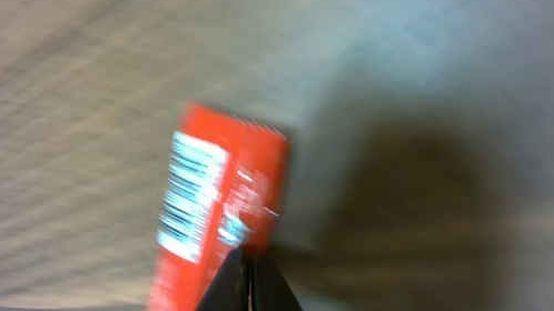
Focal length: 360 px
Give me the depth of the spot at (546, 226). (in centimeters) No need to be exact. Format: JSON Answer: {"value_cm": 9}
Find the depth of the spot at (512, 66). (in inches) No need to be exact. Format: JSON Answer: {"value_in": 4}
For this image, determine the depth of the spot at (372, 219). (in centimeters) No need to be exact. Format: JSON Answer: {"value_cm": 10}
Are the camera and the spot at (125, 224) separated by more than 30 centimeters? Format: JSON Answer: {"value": false}
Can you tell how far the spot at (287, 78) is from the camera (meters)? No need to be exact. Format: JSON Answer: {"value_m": 0.10}
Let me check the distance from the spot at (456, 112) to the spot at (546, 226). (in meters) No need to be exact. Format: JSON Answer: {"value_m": 0.03}
